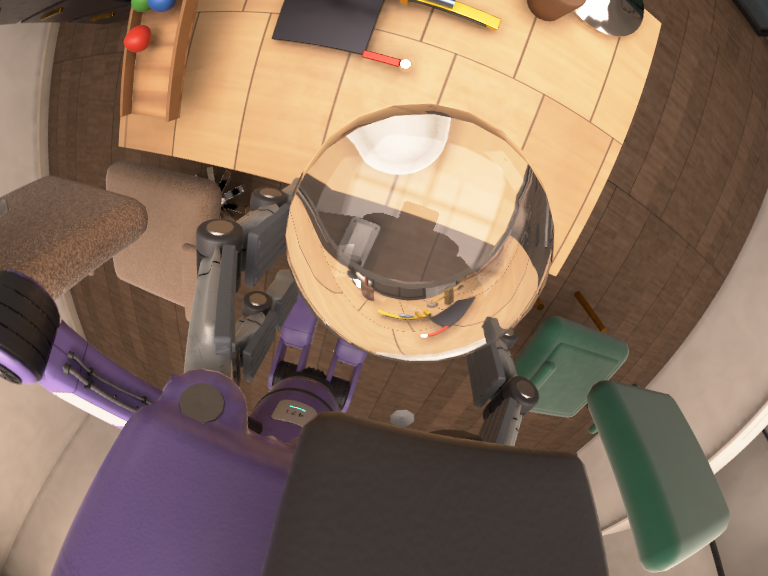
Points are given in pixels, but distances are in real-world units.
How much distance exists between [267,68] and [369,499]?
0.661 m

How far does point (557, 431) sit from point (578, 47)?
2.844m

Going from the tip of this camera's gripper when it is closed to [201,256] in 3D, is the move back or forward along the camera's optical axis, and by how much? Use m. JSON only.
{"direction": "back", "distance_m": 0.074}

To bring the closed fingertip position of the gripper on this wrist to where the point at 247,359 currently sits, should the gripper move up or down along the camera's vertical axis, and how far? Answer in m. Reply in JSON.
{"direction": "down", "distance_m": 0.029}

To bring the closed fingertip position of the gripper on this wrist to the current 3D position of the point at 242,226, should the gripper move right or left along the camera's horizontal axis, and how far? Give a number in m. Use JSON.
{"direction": "left", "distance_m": 0.045}

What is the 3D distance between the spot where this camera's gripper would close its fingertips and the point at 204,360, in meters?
0.107

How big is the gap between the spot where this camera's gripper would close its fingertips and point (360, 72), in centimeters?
50.0

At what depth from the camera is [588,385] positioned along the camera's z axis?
1.171 m

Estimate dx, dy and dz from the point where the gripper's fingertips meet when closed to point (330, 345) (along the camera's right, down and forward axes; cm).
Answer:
(-33.6, 36.0, 176.2)

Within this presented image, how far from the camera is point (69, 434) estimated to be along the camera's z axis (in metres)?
2.044

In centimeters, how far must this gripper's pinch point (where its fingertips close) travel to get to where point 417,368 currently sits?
189.1

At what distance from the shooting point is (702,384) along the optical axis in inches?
54.98

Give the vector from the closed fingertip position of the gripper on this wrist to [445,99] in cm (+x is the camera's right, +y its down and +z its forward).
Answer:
(11.0, -33.8, 32.9)

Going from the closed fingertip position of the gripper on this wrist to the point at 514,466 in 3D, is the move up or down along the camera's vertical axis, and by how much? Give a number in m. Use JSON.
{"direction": "down", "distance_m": 0.016}

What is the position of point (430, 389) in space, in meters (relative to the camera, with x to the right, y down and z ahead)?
(0.320, 0.699, 2.059)

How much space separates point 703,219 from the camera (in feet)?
3.982

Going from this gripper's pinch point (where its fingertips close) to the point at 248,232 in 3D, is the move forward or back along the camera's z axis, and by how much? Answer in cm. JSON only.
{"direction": "back", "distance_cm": 6.1}

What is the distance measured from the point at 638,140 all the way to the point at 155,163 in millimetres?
2627

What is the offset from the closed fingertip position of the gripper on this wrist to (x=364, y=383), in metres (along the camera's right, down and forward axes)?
(-0.135, 0.655, 1.921)

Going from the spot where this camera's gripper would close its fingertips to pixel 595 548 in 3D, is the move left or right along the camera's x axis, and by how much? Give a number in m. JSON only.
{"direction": "right", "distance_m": 0.019}
